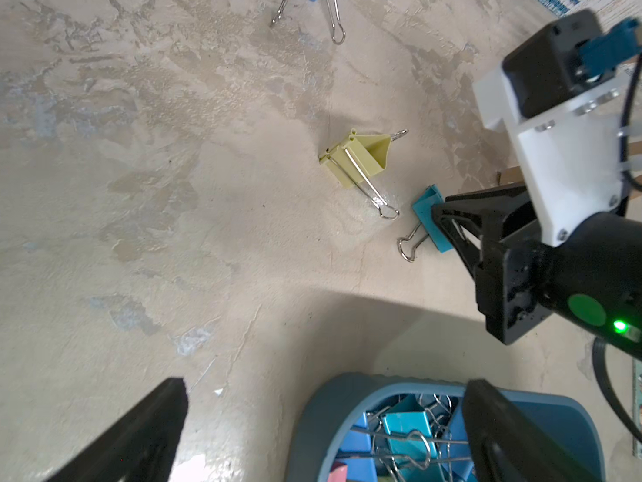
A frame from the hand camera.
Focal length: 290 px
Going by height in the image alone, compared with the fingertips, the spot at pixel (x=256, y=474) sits lower.
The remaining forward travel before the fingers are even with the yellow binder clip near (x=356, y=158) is 5.7 in.
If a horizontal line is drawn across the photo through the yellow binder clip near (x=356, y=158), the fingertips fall below it.
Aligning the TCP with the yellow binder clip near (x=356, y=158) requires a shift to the right.
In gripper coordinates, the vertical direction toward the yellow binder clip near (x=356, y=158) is up.
